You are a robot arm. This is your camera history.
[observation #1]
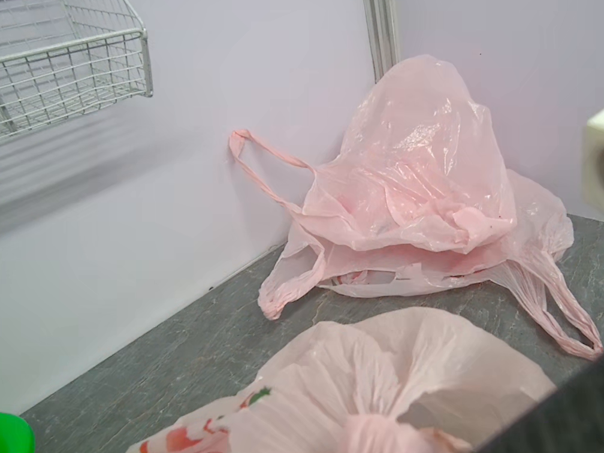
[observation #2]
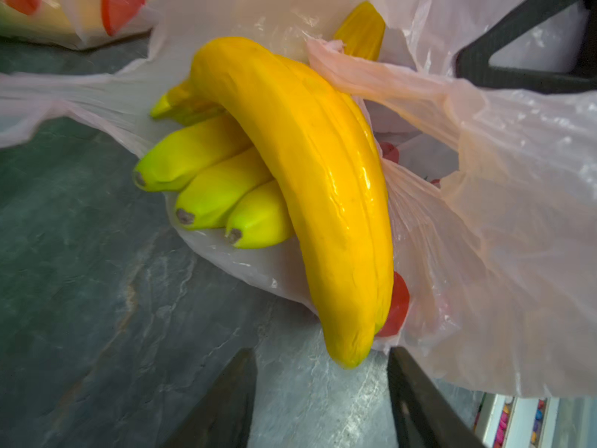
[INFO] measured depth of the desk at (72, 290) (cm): 19.4
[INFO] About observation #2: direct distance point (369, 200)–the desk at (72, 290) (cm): 21.9
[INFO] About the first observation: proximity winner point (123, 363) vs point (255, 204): point (123, 363)
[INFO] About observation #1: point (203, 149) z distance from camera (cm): 60.5
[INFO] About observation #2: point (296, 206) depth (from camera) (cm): 11.2
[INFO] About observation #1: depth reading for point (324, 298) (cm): 51.8
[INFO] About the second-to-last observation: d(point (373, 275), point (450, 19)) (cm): 42.3
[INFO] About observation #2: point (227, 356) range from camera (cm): 19.2
